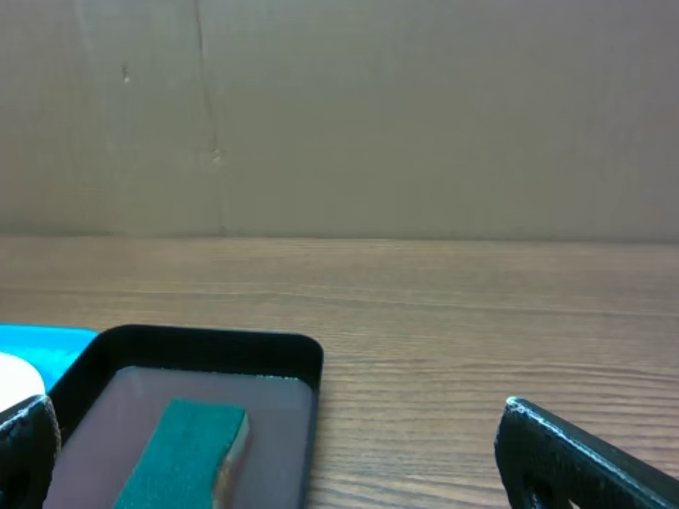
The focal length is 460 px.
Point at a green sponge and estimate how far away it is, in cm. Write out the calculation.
Position in the image: (180, 480)
Endpoints: (146, 448), (230, 474)
Apparent size = √((230 - 146)² + (474 - 448)²) = 88 px
Real size ≈ 5.3 cm
Distance = focal length · real size / apparent size = 460 · 5.3 / 88 = 27.7 cm
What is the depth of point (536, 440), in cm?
8.1
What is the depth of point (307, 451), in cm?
29.7
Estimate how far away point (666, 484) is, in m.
0.060
